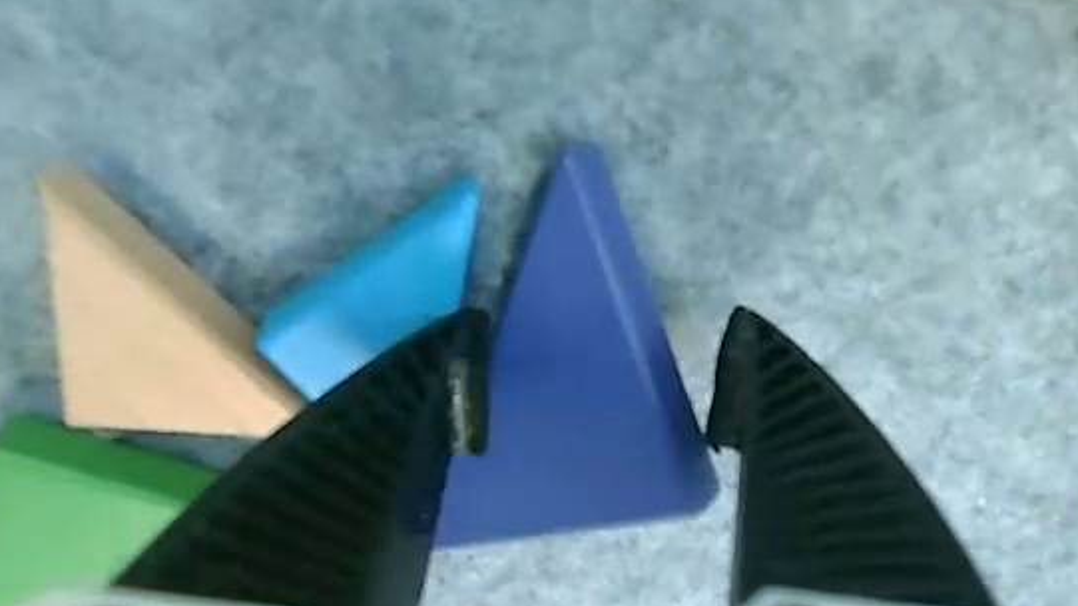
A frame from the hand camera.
Q: Suppose a caption reads 'the green square appears on the right side of the light blue triangle seen at (361, 307)'. Is the caption correct?
Options: yes | no
A: no
Q: Tallying items from right to left across the image, does the purple triangle seen at (596, 443) get tallied before the green square?
Options: yes | no
A: yes
Q: To tow the light blue triangle seen at (361, 307) farther from the tan triangle seen at (158, 357), which way should the robot drag it, right or left?
Options: left | right
A: right
Q: Does dragging the tan triangle seen at (158, 357) rightward take it away from the middle of the image?
Options: no | yes
A: no
